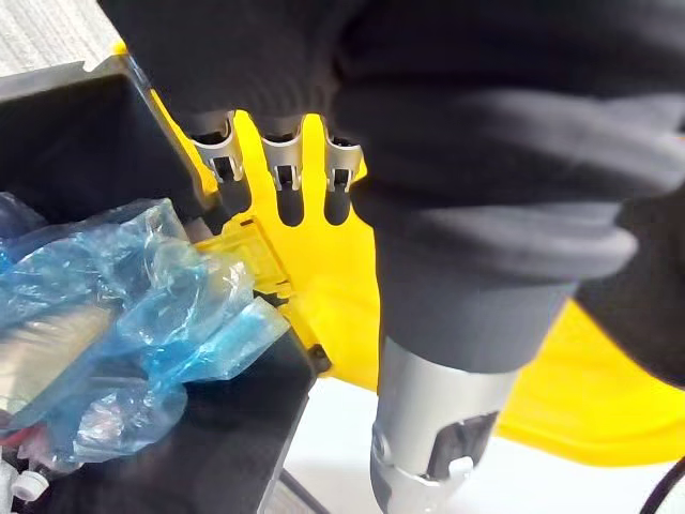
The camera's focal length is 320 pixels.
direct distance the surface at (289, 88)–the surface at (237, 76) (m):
0.013
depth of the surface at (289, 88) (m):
0.076
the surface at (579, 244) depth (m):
0.059
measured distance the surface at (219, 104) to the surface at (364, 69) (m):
0.040
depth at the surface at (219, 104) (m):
0.083
